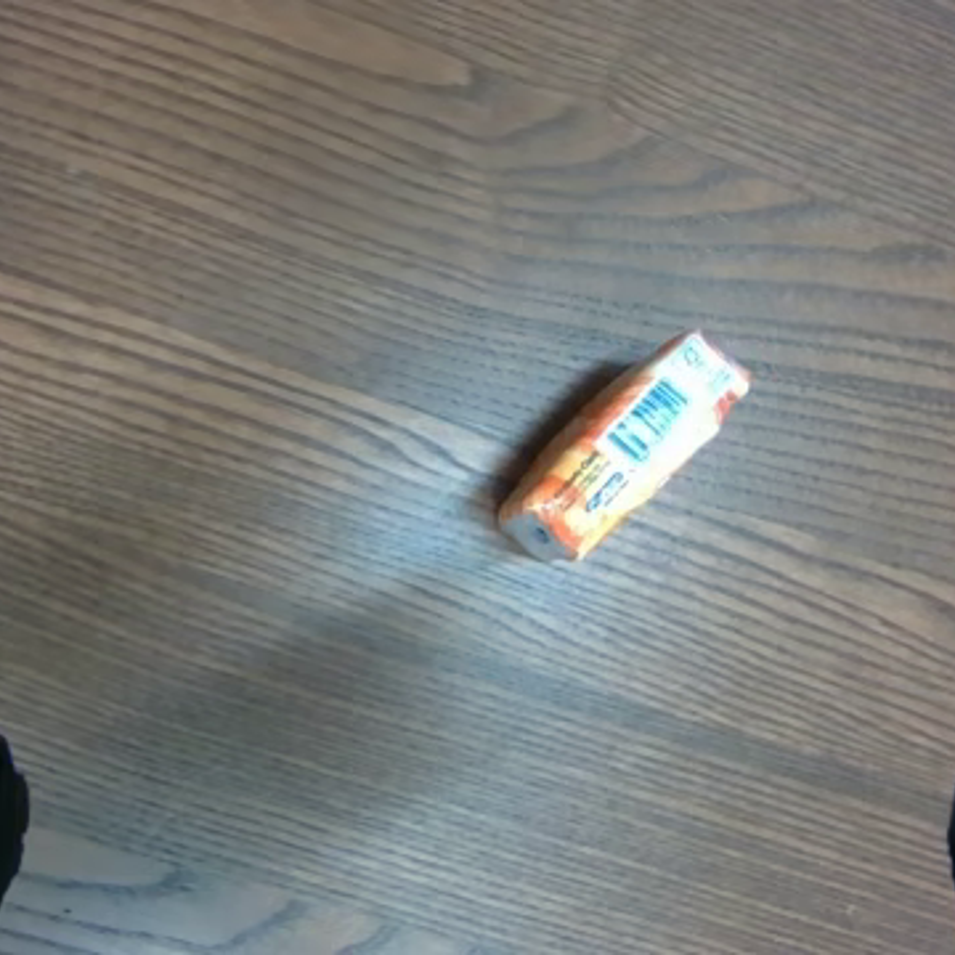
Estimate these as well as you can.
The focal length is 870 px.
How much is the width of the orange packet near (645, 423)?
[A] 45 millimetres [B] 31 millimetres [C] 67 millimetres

B

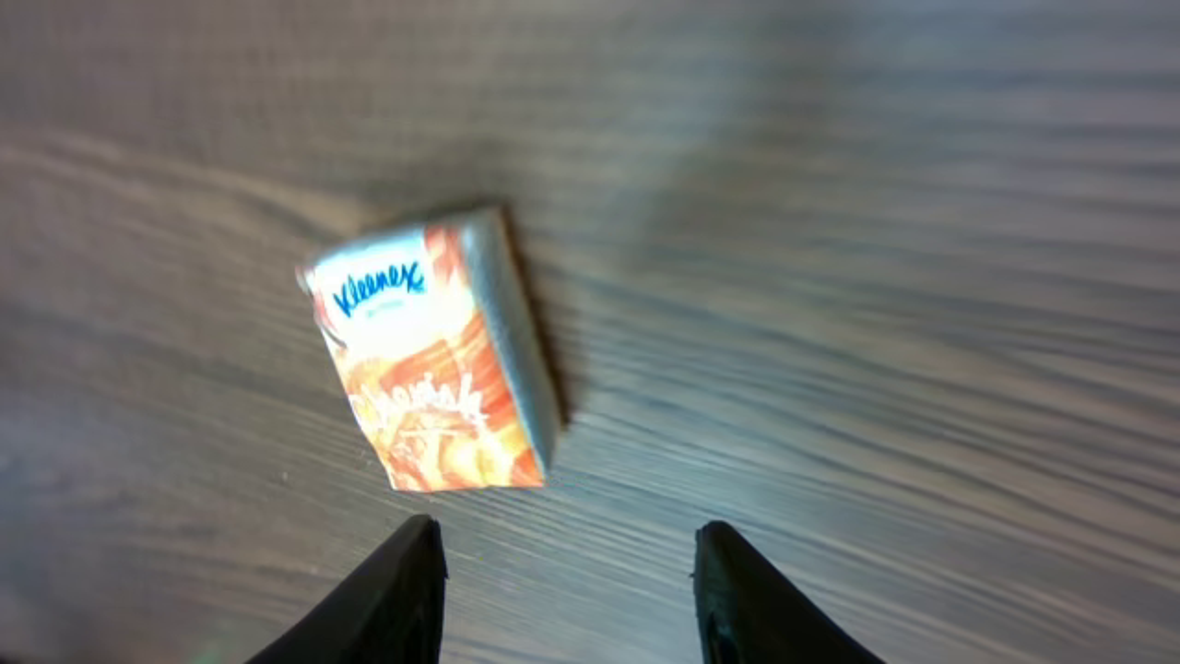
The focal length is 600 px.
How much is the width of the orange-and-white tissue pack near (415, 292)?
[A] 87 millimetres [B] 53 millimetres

B

